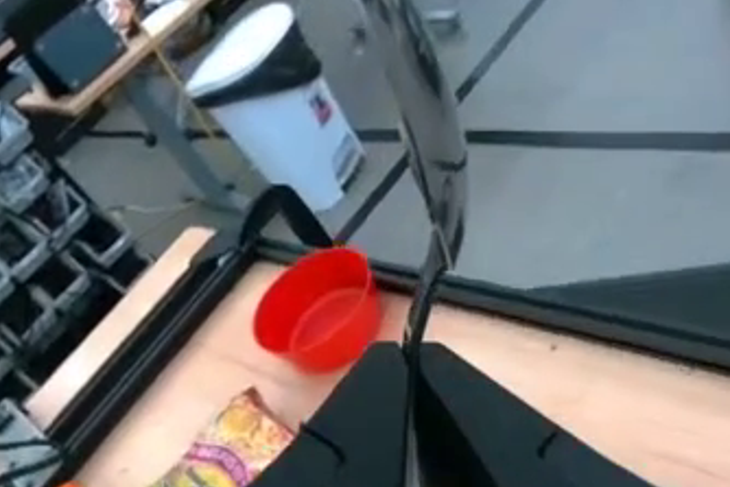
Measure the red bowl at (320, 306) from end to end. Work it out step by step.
True size ≈ 11.4 cm
Edge pixels: (293, 364), (353, 252)
Apparent size = √((353 - 293)² + (364 - 252)²) = 127 px
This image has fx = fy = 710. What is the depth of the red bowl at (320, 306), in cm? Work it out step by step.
Depth = focal length · true size / apparent size = 710 · 11.4 / 127 = 63.7 cm
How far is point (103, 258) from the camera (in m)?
2.332
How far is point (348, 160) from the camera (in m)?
2.519
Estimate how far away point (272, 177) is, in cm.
244.0
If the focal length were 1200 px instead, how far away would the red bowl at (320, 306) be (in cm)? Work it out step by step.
Depth = focal length · true size / apparent size = 1200 · 11.4 / 127 = 107.7 cm
